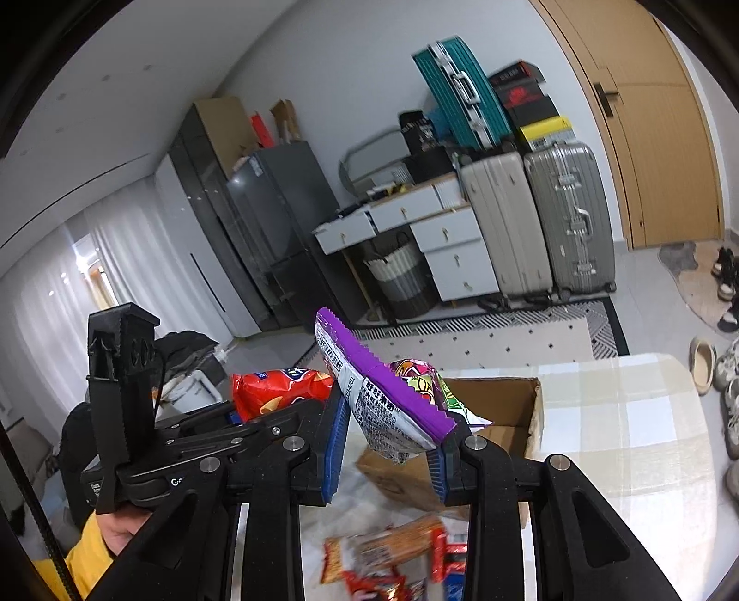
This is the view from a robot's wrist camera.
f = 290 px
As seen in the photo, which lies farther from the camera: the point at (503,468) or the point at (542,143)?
the point at (542,143)
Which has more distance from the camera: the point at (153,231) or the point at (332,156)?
the point at (153,231)
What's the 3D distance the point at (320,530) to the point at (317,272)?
approximately 1.83m
